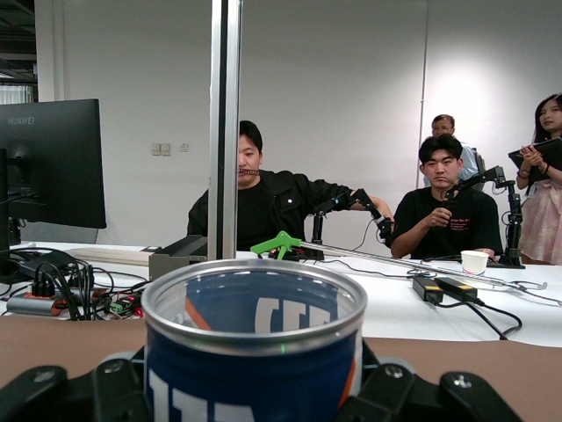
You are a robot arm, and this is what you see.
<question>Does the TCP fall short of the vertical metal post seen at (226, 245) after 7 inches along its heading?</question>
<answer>yep</answer>
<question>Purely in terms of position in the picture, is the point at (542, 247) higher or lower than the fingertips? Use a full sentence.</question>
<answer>The point at (542, 247) is higher in the picture.</answer>
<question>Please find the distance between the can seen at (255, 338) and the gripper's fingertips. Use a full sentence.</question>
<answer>The Euclidean distance from the gripper fingertips to the can seen at (255, 338) is 3.5 inches.</answer>
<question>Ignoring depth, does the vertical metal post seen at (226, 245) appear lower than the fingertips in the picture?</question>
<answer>Nope.</answer>
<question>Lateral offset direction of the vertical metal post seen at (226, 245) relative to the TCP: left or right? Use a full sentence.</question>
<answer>In the photo, the vertical metal post seen at (226, 245) is found to the left of the gripper.</answer>
